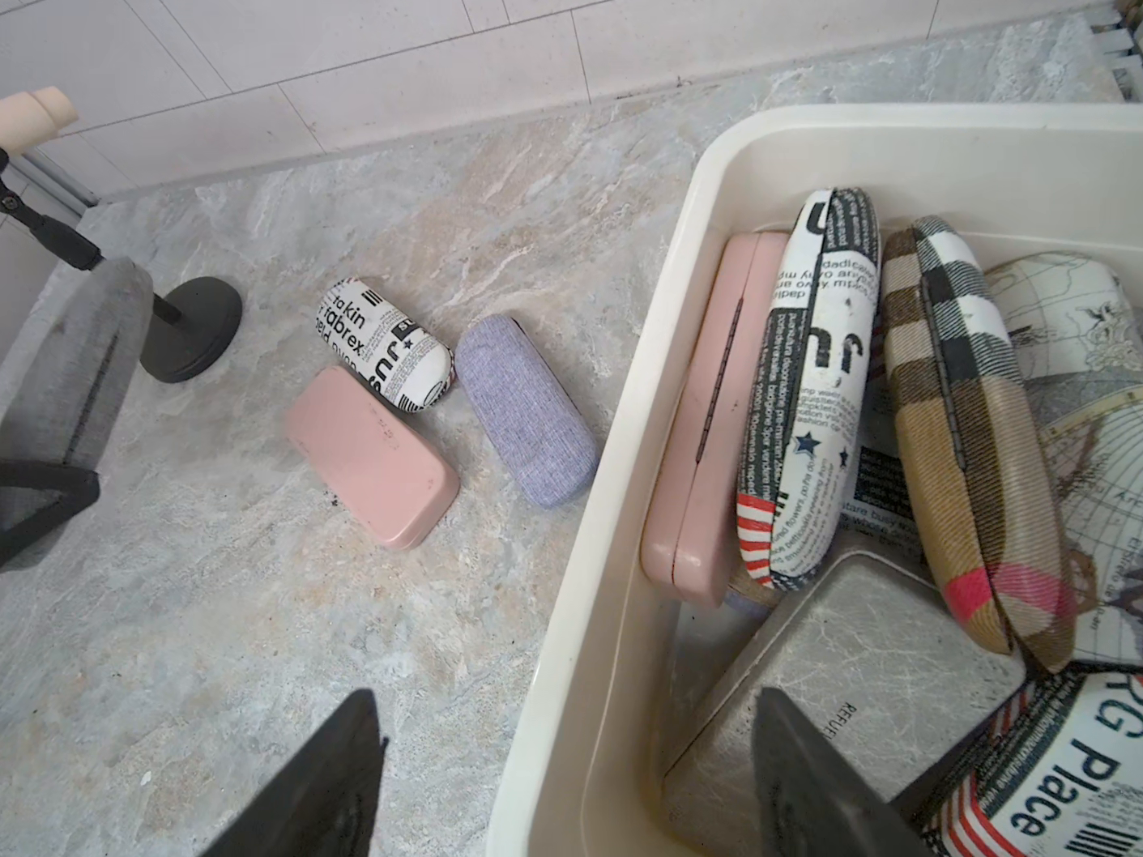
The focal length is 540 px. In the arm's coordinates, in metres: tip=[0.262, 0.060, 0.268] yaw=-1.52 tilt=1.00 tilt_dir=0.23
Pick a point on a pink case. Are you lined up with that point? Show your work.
Pink case: at (379, 465)
Going straight down, the gripper lands at: (681, 725)
Offset right in the image ≈ -0.202 m
Offset up in the image ≈ 0.157 m
Image right, in the arm's axes = (cos(yaw), sin(yaw)) = (cos(-1.52), sin(-1.52)) = (0.051, -0.999)
Image up, in the arm's axes = (-sin(yaw), cos(yaw)) = (0.999, 0.051)
Move = offset right × image right + offset up × image up = -0.202 × (0.051, -0.999) + 0.157 × (0.999, 0.051) = (0.147, 0.210) m
Target = tip + move = (0.262, 0.060) + (0.147, 0.210) = (0.409, 0.270) m
Length of the move = √(0.147² + 0.210²) = 0.256 m
Lined up (within 0.02 m)? 0.256 ≥ 0.02, so no
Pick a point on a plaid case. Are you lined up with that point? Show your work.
Plaid case: at (978, 482)
Going straight down, the gripper lands at: (681, 725)
Offset right in the image ≈ 0.112 m
Offset up in the image ≈ 0.061 m
Image right, in the arm's axes = (cos(yaw), sin(yaw)) = (cos(-1.52), sin(-1.52)) = (0.051, -0.999)
Image up, in the arm's axes = (-sin(yaw), cos(yaw)) = (0.999, 0.051)
Move = offset right × image right + offset up × image up = 0.112 × (0.051, -0.999) + 0.061 × (0.999, 0.051) = (0.067, -0.109) m
Target = tip + move = (0.262, 0.060) + (0.067, -0.109) = (0.329, -0.049) m
Length of the move = √(0.067² + (-0.109)²) = 0.128 m
Lined up (within 0.02 m)? 0.128 ≥ 0.02, so no
